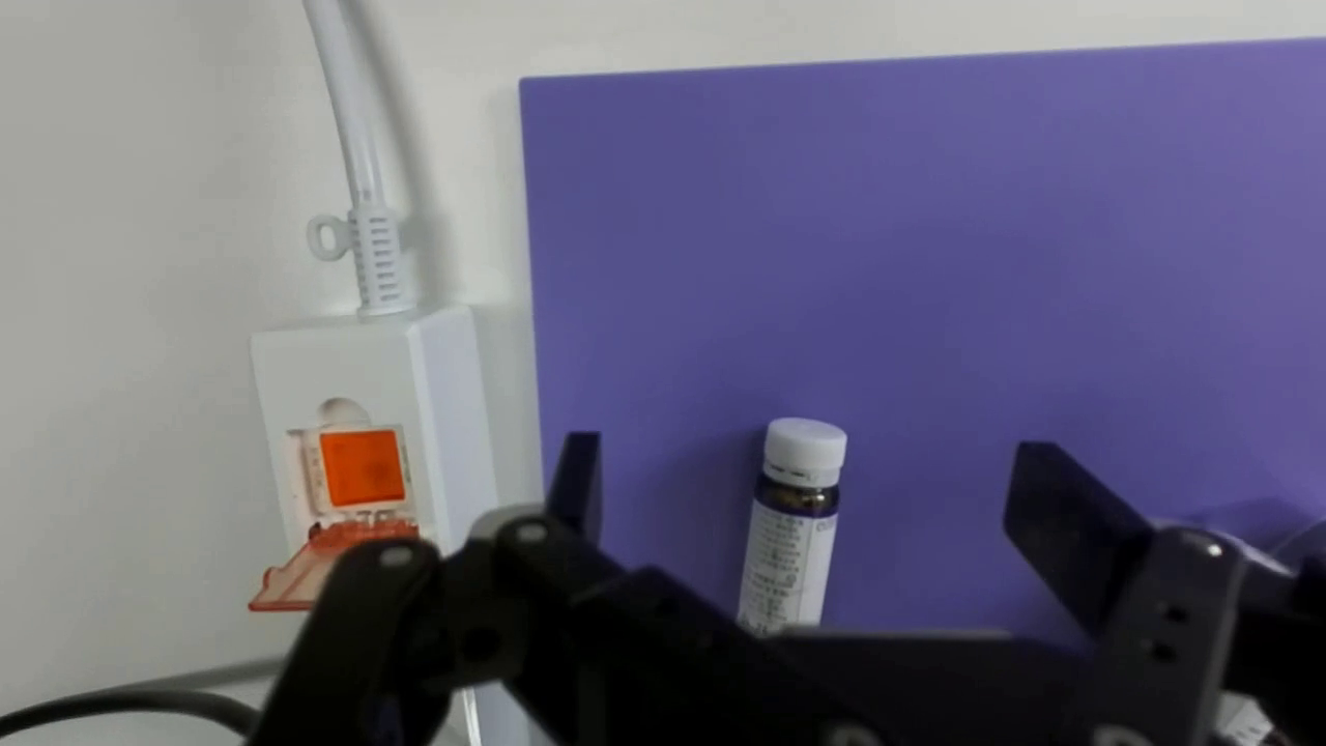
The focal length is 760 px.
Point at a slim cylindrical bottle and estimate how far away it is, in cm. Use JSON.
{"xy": [794, 534], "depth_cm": 20.7}
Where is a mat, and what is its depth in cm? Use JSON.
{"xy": [913, 208], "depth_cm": 20.8}
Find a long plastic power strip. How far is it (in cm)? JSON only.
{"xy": [448, 435], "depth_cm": 20.7}
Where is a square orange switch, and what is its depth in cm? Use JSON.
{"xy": [364, 469], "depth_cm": 20.5}
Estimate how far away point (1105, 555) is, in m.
0.13
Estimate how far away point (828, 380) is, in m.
0.22
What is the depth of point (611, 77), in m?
0.21
